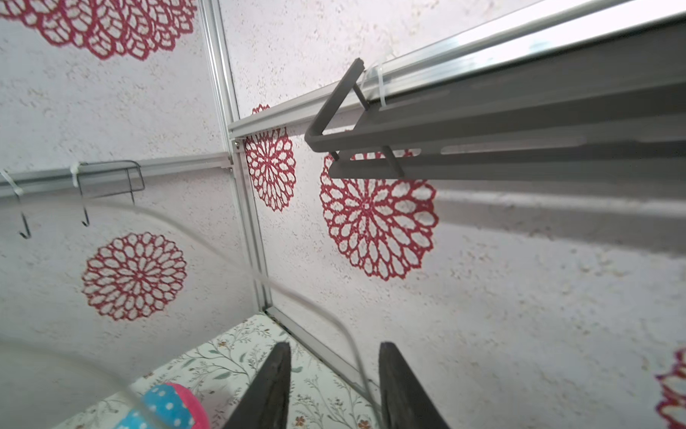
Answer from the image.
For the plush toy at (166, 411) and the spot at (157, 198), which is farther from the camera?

the spot at (157, 198)

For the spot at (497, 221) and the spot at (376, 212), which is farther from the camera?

the spot at (376, 212)

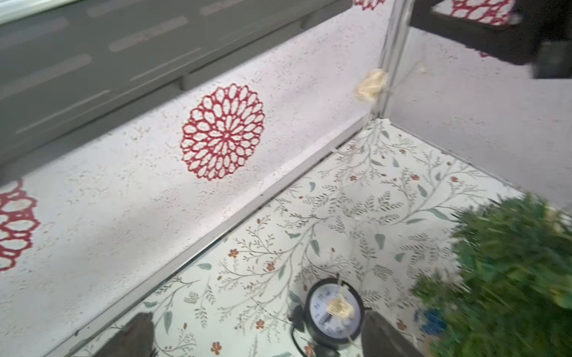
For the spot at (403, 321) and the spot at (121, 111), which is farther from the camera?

the spot at (403, 321)

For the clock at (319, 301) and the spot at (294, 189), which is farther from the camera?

the spot at (294, 189)

